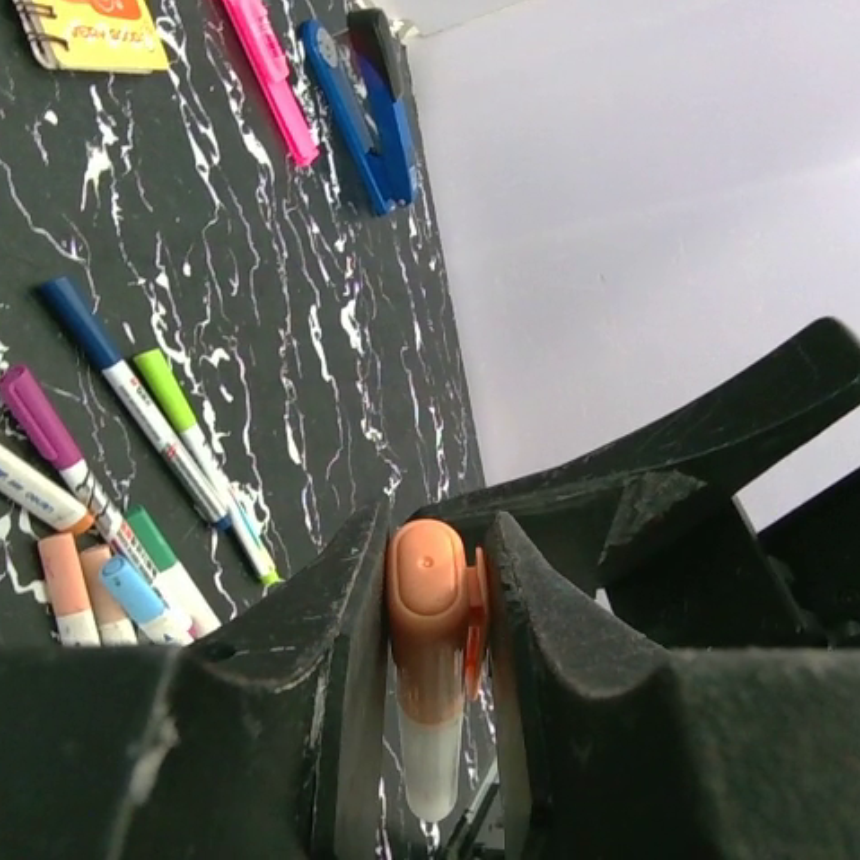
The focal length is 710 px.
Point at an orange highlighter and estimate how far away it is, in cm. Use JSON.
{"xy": [435, 595], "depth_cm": 11.9}
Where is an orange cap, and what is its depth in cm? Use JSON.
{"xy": [56, 550], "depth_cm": 26.4}
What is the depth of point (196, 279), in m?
0.37
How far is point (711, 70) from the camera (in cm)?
68.0
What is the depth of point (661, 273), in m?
0.71
